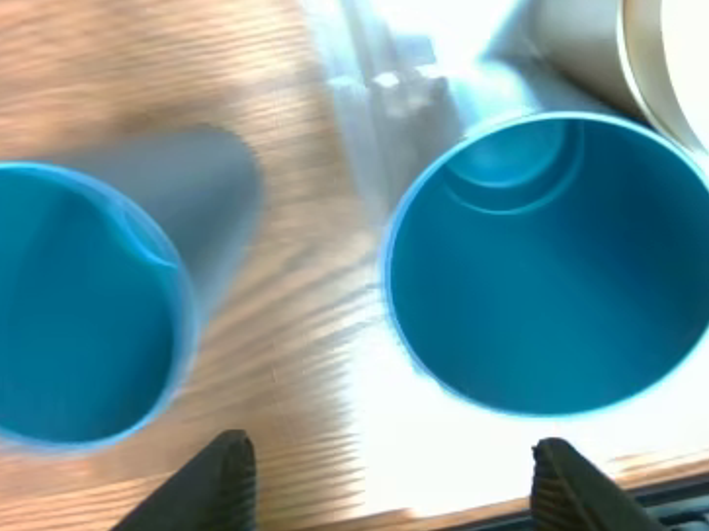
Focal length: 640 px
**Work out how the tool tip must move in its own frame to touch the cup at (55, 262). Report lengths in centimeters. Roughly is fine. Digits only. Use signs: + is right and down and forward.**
-14, 5, 16

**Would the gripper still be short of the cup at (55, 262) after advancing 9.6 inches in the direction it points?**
nope

